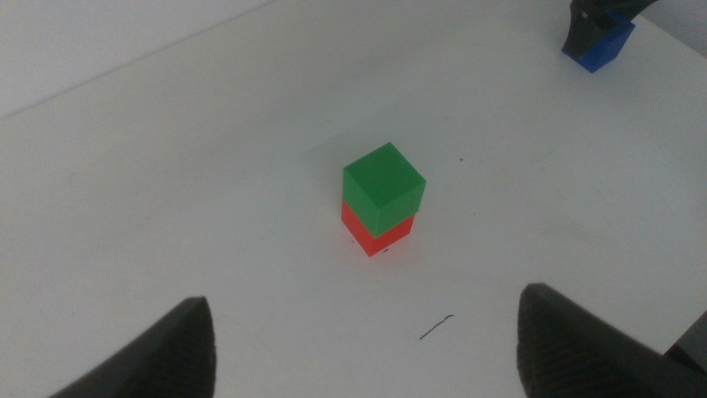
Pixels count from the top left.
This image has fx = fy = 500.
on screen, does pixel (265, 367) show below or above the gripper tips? below
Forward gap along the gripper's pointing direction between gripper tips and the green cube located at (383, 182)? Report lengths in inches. 11.1 in
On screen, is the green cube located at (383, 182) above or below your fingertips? above
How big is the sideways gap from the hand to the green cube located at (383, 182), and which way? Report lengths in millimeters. right 21 mm
